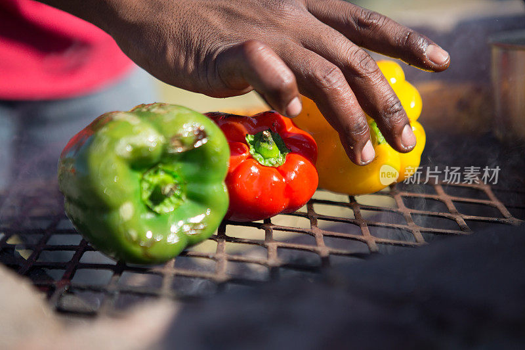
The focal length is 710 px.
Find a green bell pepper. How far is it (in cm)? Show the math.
Position in the image: (146, 182)
Endpoints: (65, 203), (228, 159)
Size in the image = √((228 − 65)² + (203 − 159)²) = 169 px
Physical size ≈ 8.1 cm
Distance = focal length × physical size ÷ size in the image = 710 × 8.1 ÷ 169 = 34.0 cm
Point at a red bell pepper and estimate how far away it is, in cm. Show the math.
Position in the image: (266, 165)
Endpoints: (254, 115), (279, 212)
Size in the image = √((279 − 254)² + (212 − 115)²) = 100 px
Physical size ≈ 5.6 cm
Distance = focal length × physical size ÷ size in the image = 710 × 5.6 ÷ 100 = 39.8 cm
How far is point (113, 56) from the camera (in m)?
0.522
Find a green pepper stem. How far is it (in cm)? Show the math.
Position in the image: (162, 190)
Endpoints: (152, 167), (170, 211)
Size in the image = √((170 − 152)² + (211 − 167)²) = 48 px
Physical size ≈ 2.3 cm
Distance = focal length × physical size ÷ size in the image = 710 × 2.3 ÷ 48 = 34.0 cm
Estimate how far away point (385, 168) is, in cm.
43.3
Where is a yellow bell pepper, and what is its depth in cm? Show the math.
Position in the image: (385, 153)
Endpoints: (319, 177), (420, 104)
Size in the image = √((420 − 319)² + (177 − 104)²) = 125 px
Physical size ≈ 7.7 cm
Distance = focal length × physical size ÷ size in the image = 710 × 7.7 ÷ 125 = 43.7 cm
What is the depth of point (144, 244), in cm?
33.3
